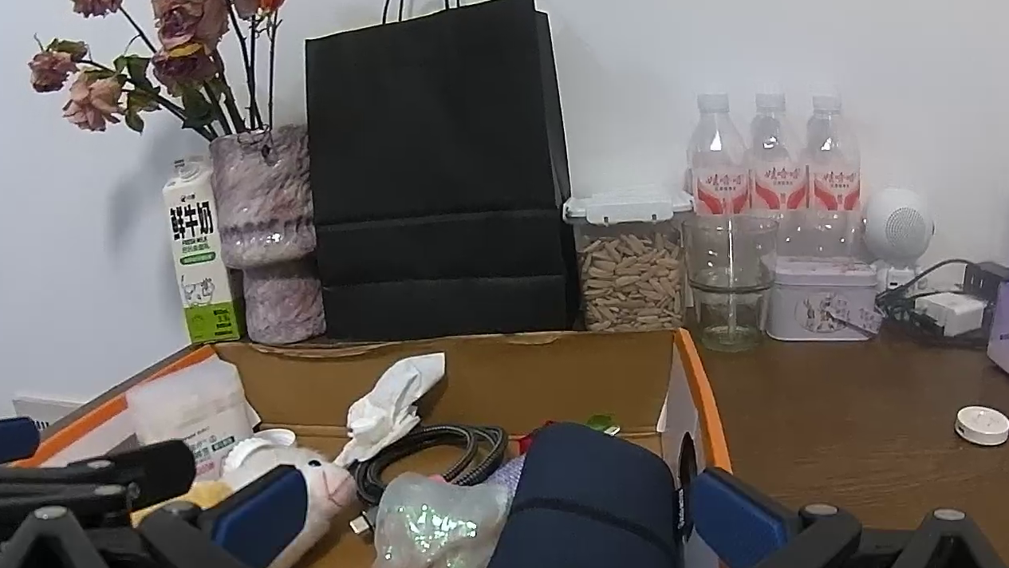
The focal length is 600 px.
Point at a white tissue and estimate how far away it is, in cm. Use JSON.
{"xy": [379, 418], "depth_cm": 35.4}
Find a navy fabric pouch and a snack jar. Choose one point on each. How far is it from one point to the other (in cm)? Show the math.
Navy fabric pouch: at (587, 548), depth ~ 19.3 cm
Snack jar: at (627, 231), depth ~ 52.1 cm
Difference in the image plane ~ 18.3 cm
Depth difference = 52.1 - 19.3 = 32.8 cm
Total distance = sqrt(difference in the image plane**2 + depth difference**2) = sqrt(18.3**2 + 32.8**2) = 37.6 cm
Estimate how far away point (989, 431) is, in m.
0.274
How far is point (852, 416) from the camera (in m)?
0.345
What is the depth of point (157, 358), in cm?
84.3
